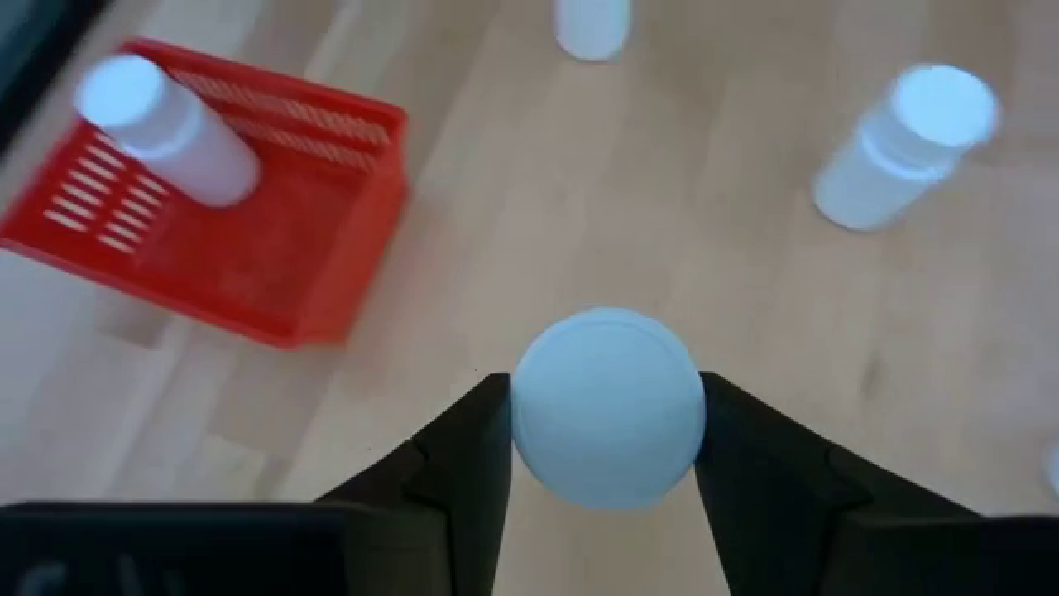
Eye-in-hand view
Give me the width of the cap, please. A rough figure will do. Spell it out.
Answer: Three centimetres
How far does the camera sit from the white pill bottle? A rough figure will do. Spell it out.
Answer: Nine centimetres
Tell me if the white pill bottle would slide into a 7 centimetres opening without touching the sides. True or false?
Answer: True
